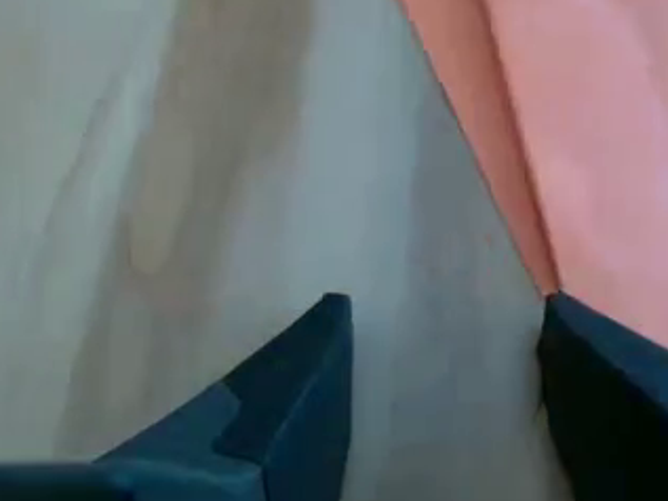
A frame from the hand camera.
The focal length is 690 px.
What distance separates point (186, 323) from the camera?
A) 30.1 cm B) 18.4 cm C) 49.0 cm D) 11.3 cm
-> D) 11.3 cm
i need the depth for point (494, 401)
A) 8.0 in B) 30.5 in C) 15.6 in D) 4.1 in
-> D) 4.1 in
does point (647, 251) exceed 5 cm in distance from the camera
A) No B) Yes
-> B) Yes
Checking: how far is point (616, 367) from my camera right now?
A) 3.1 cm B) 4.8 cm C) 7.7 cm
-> C) 7.7 cm
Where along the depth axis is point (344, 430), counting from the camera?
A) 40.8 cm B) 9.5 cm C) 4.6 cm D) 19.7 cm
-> B) 9.5 cm
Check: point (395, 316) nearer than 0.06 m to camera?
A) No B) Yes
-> A) No
